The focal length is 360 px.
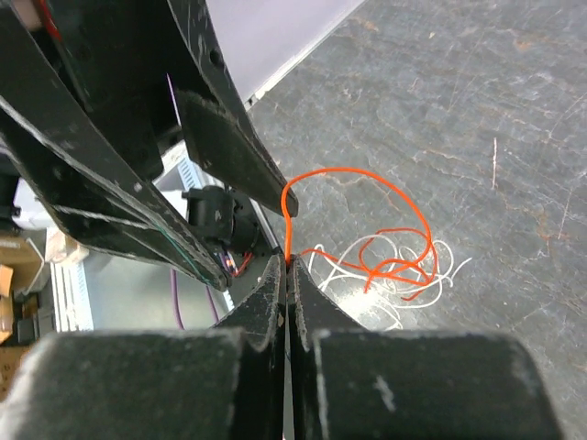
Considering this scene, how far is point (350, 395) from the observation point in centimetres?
3.1

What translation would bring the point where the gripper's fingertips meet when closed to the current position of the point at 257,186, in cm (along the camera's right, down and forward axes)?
(-1.5, -3.6, 3.4)

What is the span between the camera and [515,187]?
0.429 metres

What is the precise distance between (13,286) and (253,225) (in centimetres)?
241.6

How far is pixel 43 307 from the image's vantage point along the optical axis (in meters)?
2.336

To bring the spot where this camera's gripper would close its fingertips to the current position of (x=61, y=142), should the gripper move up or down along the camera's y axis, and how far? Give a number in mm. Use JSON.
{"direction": "up", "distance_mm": 44}

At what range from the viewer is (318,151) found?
0.587m

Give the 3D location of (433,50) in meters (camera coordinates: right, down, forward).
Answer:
(0.211, -0.253, 0.531)

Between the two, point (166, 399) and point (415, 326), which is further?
point (415, 326)

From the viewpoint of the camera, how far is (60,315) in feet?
2.722

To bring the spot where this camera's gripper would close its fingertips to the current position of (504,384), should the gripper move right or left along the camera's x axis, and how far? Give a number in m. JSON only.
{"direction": "right", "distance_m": 0.021}

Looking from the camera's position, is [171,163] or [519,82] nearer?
[519,82]

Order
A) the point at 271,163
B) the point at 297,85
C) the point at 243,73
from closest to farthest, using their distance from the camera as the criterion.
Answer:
the point at 271,163 < the point at 297,85 < the point at 243,73

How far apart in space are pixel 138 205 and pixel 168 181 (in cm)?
66.3

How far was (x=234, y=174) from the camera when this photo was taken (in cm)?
18.8

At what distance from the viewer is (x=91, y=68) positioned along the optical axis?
142 mm

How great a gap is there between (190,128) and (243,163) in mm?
36

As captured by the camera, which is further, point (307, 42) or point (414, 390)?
point (307, 42)

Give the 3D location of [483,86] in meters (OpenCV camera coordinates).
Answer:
(0.259, -0.181, 0.480)

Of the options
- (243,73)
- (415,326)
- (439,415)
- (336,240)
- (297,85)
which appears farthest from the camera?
(243,73)

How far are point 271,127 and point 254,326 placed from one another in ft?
1.985

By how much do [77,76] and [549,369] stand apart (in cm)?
47.2

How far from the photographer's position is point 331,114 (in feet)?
1.950

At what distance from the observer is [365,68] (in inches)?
22.99

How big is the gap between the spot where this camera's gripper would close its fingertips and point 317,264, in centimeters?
39.1

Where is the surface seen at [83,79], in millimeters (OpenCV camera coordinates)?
(-83, -56, 141)

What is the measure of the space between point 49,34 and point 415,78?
0.510m
